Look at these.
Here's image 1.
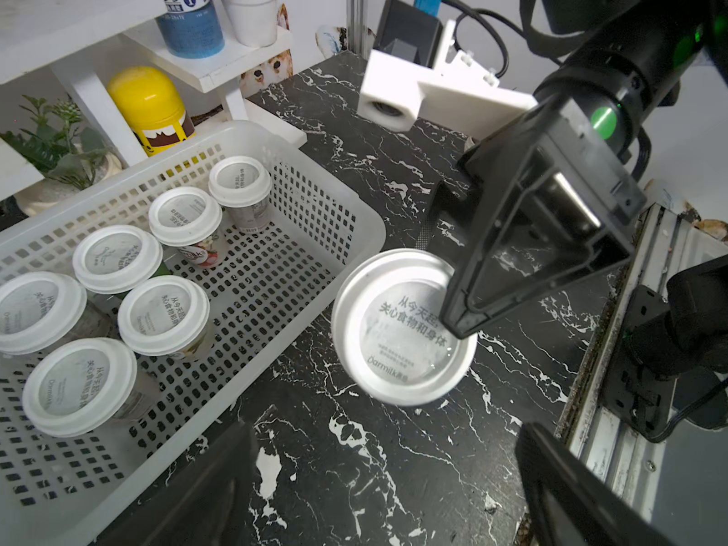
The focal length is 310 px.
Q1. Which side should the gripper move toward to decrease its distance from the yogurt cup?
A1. left

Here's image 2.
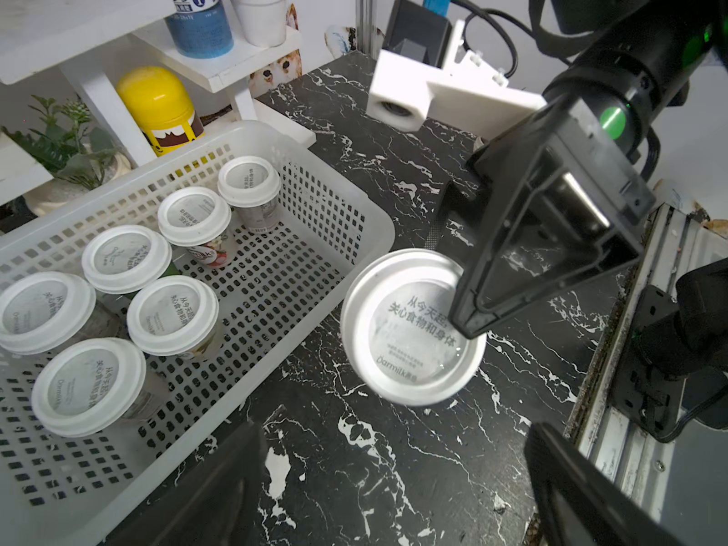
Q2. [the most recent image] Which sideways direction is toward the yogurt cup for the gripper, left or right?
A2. left

